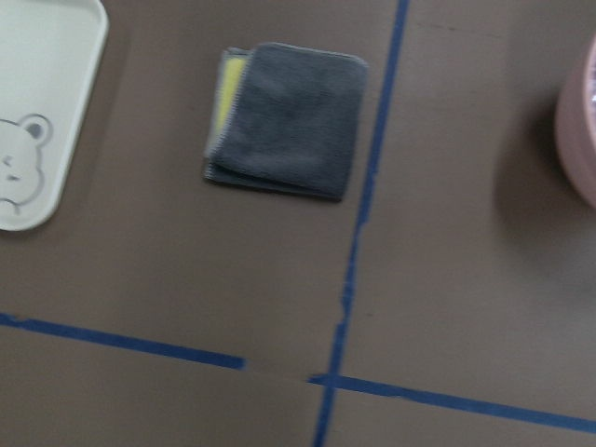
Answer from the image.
Query: How far away from the viewer does pixel (197, 151) sit? No need to be exact.
Result: About 0.38 m
Query: What's the length of the vector from pixel (33, 322) to the grey cloth at pixel (284, 120)? No need to be exact.
Result: About 0.27 m
